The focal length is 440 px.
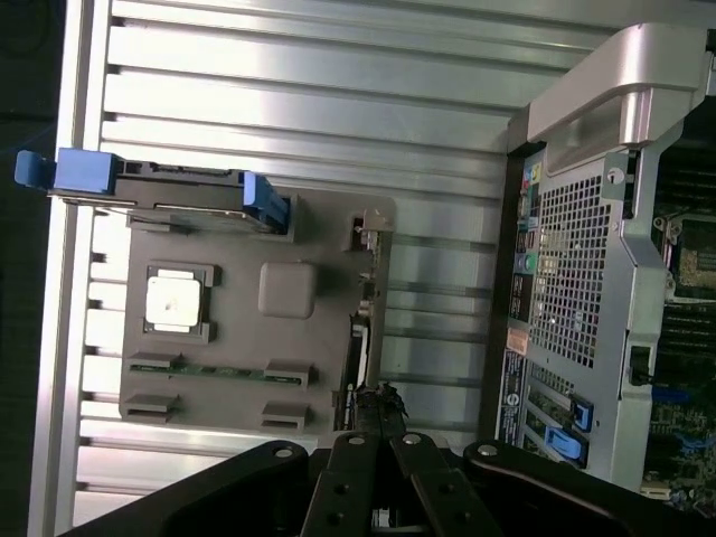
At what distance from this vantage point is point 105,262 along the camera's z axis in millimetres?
376

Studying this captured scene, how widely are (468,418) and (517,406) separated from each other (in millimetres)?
44

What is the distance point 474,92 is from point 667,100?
184mm

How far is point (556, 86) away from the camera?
0.930ft

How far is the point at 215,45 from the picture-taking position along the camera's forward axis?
0.37m

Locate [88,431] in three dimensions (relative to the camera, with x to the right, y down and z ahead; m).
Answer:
(-0.234, 0.137, 0.380)

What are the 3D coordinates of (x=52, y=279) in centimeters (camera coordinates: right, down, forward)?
(-25.9, 0.5, 37.0)

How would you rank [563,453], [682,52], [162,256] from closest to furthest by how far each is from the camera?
[682,52] < [563,453] < [162,256]

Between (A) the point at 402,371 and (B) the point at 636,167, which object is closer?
(B) the point at 636,167

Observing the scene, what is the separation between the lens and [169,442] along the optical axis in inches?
15.04

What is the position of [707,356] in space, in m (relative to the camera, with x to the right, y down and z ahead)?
(0.299, 0.071, 0.371)

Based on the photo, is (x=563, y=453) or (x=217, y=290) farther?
(x=217, y=290)

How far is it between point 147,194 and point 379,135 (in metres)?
0.21

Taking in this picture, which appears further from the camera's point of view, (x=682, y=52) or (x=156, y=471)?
(x=156, y=471)

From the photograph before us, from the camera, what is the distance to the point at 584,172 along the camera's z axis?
0.27 meters

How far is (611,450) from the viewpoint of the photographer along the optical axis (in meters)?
0.22

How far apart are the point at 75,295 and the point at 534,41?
45.1cm

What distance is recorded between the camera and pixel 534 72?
377 millimetres

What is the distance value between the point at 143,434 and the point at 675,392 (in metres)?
0.46

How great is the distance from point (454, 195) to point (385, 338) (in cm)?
13.8

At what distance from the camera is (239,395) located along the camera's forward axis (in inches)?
14.74

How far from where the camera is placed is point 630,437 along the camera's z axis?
0.713 ft

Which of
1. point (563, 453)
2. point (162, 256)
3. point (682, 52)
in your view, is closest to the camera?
point (682, 52)
